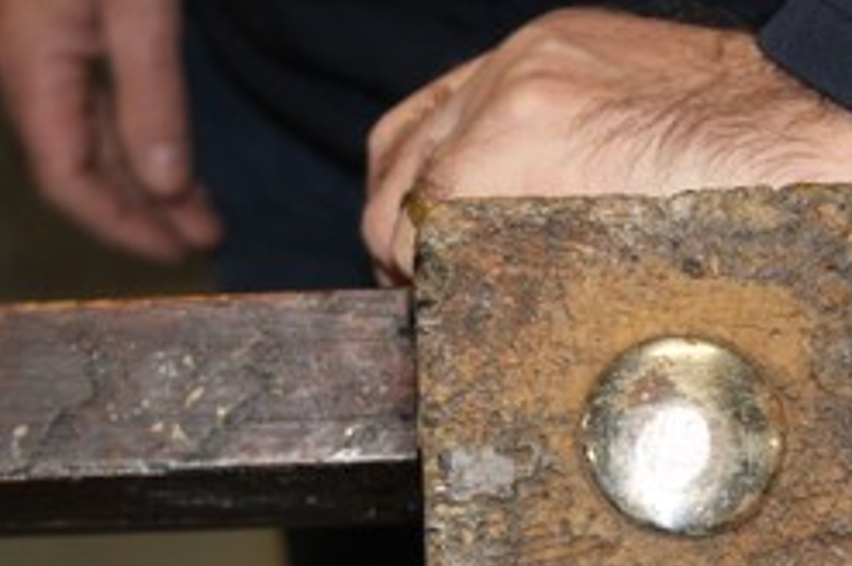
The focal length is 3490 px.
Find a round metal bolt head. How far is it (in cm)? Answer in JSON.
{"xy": [681, 436], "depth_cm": 46.9}
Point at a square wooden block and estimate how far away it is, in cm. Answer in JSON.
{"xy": [550, 498], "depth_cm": 47.1}
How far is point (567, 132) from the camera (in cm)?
54.1
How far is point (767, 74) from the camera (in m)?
0.544
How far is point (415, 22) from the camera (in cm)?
68.1
